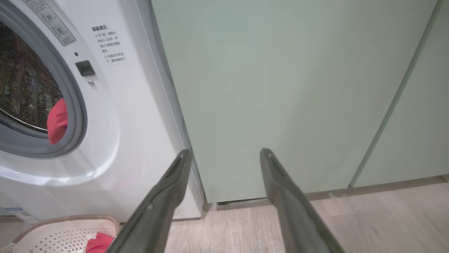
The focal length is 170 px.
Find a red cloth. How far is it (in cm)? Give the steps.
Location: (57, 119)
Opposite edges: (57, 102), (57, 141)
Size in the image = 141 - 102 = 39 px
Real size: about 9.4 cm
Distance = focal length * real size / size in the image = 170 * 9.4 / 39 = 41.0 cm
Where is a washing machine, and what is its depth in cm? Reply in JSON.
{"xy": [83, 55], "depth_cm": 26.5}
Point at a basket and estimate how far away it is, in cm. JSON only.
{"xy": [57, 235], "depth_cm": 47.9}
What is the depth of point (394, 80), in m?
0.314
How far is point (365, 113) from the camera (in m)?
0.357
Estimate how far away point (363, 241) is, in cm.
47.9
